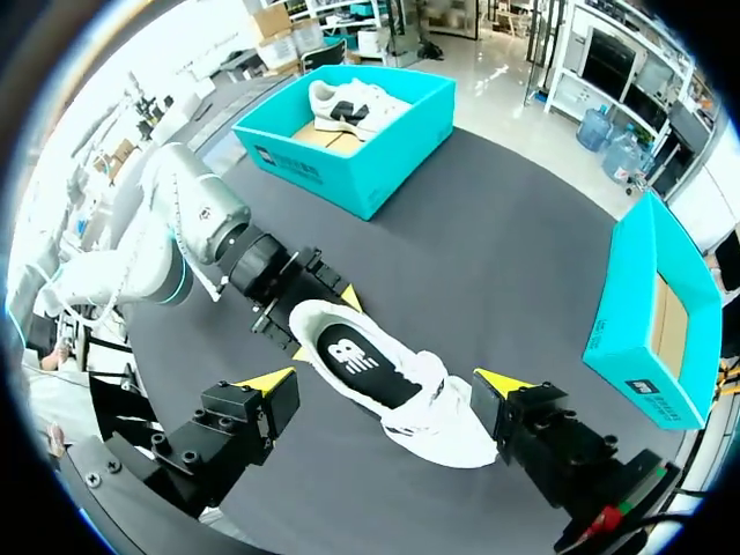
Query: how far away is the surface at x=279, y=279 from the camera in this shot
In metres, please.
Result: The distance from the camera to the surface at x=279, y=279 is 0.269 metres.
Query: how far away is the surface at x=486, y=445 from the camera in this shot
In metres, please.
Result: The distance from the camera to the surface at x=486, y=445 is 0.224 metres.
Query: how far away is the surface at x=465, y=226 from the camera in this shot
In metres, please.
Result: The distance from the camera to the surface at x=465, y=226 is 0.366 metres.
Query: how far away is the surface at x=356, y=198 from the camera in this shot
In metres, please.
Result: The distance from the camera to the surface at x=356, y=198 is 0.339 metres.
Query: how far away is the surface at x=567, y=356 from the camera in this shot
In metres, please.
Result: The distance from the camera to the surface at x=567, y=356 is 0.276 metres.
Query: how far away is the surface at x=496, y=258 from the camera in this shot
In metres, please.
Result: The distance from the camera to the surface at x=496, y=258 is 0.341 metres.
